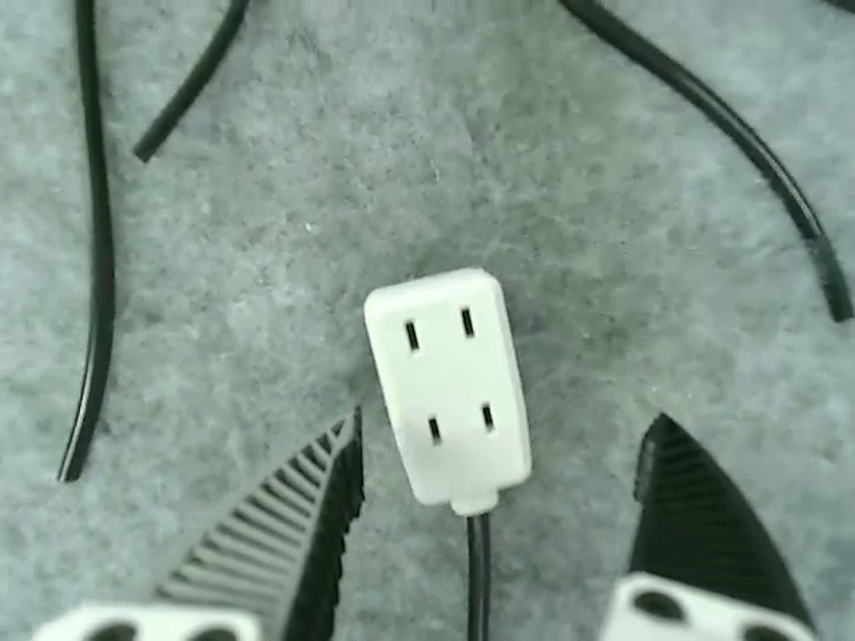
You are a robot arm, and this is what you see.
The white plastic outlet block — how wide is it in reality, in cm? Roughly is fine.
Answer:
3 cm.
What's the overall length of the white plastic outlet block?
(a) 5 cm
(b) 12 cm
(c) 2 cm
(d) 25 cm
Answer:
a
